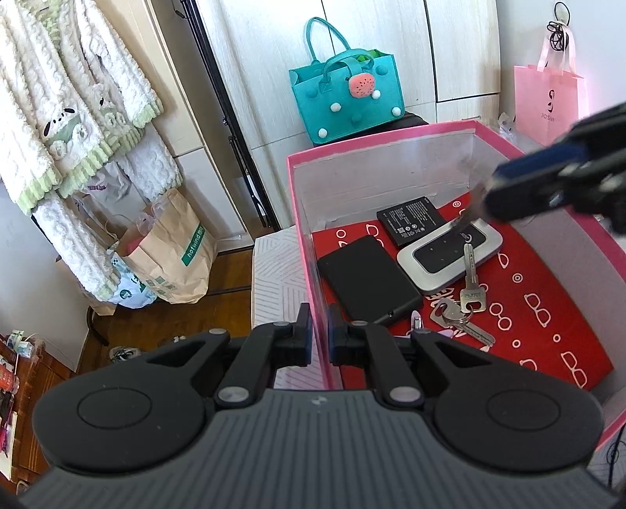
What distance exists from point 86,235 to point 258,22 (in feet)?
2.548

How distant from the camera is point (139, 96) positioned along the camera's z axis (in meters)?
0.688

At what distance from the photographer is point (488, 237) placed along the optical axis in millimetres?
240

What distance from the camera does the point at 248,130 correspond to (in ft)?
2.980

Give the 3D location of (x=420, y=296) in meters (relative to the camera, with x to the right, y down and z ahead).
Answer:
(0.082, 0.043, 0.221)

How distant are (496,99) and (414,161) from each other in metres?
1.108

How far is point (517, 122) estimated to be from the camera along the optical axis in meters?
0.834

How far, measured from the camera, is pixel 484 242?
9.37 inches

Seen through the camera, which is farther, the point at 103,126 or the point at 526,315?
the point at 103,126

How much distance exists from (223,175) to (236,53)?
1.745 feet

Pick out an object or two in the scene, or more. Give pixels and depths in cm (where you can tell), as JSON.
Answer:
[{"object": "black battery", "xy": [411, 221], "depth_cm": 29.1}, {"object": "white pocket router", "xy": [450, 255], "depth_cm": 24.4}, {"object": "teal felt bag", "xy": [348, 98], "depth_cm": 71.8}, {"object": "pink box", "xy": [384, 138], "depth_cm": 26.4}, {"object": "black flat case", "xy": [368, 280], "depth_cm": 24.3}, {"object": "pink bag", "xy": [552, 102]}]

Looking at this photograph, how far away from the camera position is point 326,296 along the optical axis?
25.1 centimetres

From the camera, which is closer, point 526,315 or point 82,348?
point 526,315

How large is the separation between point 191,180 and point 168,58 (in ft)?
1.682

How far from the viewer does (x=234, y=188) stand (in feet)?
4.069

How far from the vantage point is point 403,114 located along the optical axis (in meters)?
0.795

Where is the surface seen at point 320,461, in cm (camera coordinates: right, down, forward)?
(0.0, 3.8, 4.0)
